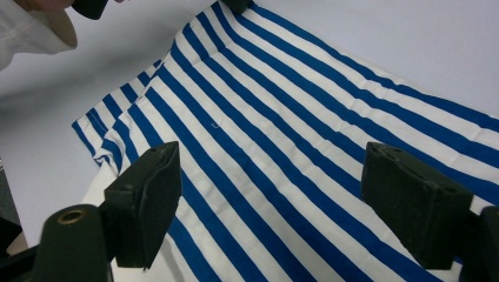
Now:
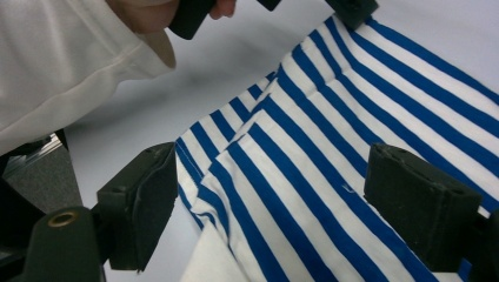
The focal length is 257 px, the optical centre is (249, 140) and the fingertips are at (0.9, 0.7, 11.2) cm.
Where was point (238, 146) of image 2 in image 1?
[136, 106]
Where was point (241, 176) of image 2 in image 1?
[136, 128]
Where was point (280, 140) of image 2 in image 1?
[167, 96]
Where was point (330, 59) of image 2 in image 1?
[214, 36]
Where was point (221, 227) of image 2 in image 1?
[114, 163]
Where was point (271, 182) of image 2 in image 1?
[156, 127]
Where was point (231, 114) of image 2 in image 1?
[137, 85]
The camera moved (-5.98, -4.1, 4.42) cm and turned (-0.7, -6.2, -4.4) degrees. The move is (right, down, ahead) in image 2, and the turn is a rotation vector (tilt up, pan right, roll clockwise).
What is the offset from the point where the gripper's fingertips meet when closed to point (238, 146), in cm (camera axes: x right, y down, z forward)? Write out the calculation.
In image 1: (136, 106)
Lens distortion: small
Corrected for the turn = (136, 106) rotated by (0.7, 6.2, 4.4) degrees = (170, 97)
Disparity in x = 170 - 238 = -68 px
Pixels from centre = 170 - 249 = -79 px
Depth = (focal length * move right - pixels from centre * move ahead) / disparity = (257 * (-5.98) - (-79) * 4.42) / (-68) = (-1536.86 - (-349.18)) / (-68) = -1187.68 / (-68) = 17.5 cm
Right of the camera = (x - centre x) * depth / focal length = (238 - 249) * 17.5 / 257 = -0.7 cm
Down from the camera = (y - centre y) * depth / focal length = (146 - 140) * 17.5 / 257 = 0.4 cm
From the fingertips = (right, down, depth) - fingertips = (-0.7, 0.4, 17.5) - (0.9, 0.7, 11.2) = (-1.6, -0.3, 6.3) cm
Would the fingertips close on that exact spot? no
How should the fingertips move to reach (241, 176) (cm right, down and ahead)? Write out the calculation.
In image 1: (136, 128)
Lens distortion: small
Corrected for the turn = (136, 128) rotated by (0.7, 6.2, 4.4) degrees = (169, 118)
Disparity in x = 169 - 241 = -72 px
Pixels from centre = 169 - 249 = -80 px
Depth = (focal length * move right - pixels from centre * move ahead) / disparity = (257 * (-5.98) - (-80) * 4.42) / (-72) = (-1536.86 - (-353.6)) / (-72) = -1183.26 / (-72) = 16.4 cm
Right of the camera = (x - centre x) * depth / focal length = (241 - 249) * 16.4 / 257 = -0.5 cm
Down from the camera = (y - centre y) * depth / focal length = (176 - 140) * 16.4 / 257 = 2.3 cm
From the fingertips = (right, down, depth) - fingertips = (-0.5, 2.3, 16.4) - (0.9, 0.7, 11.2) = (-1.4, 1.6, 5.2) cm
Would the fingertips close on that exact spot? no
